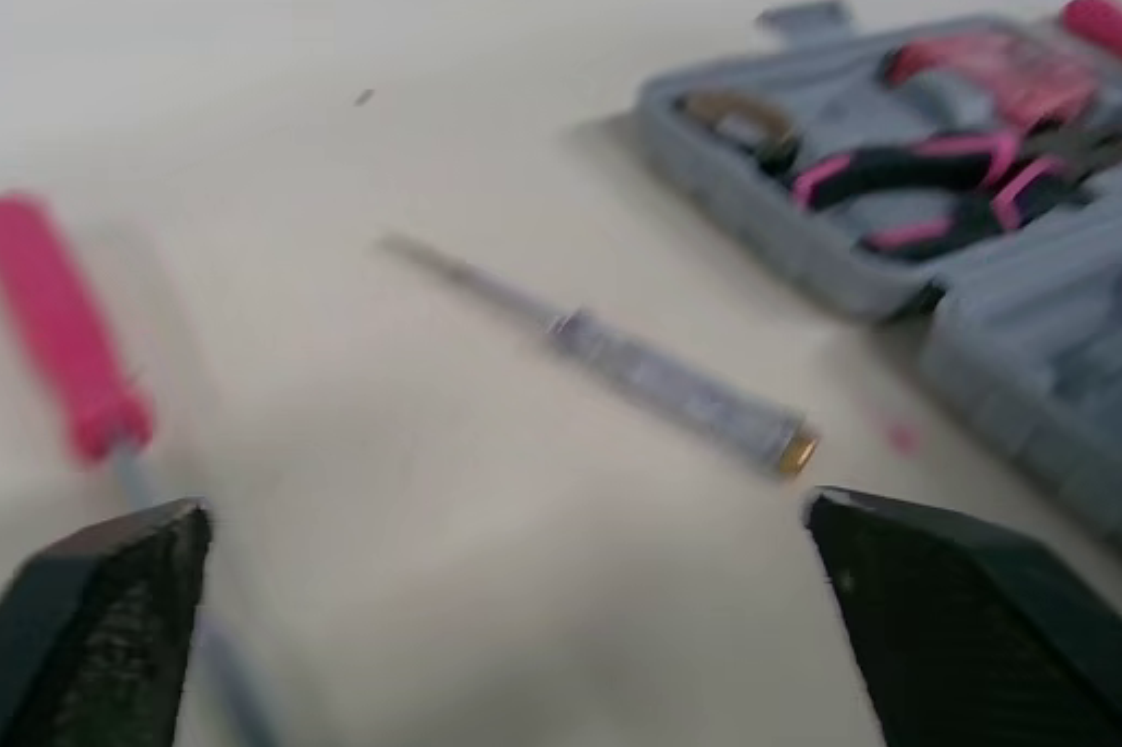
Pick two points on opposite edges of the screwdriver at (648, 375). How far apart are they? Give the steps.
Real size ≈ 12.8 cm
Opposite edges: (382, 242), (811, 456)
Size in pixels = √((811 - 382)² + (456 - 242)²) = 479 px
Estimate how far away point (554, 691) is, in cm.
15.9
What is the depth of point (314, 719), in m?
0.152
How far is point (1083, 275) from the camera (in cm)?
23.6
